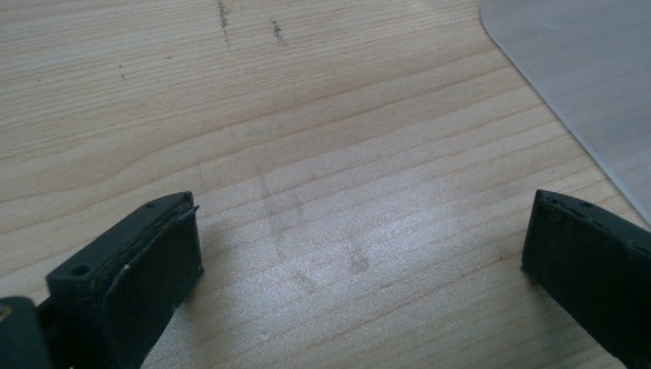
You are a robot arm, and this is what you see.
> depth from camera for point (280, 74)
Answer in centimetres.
13.0 centimetres
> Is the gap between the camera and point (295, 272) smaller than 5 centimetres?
No
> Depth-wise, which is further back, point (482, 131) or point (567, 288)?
Point (482, 131)
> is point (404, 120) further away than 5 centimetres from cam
Yes
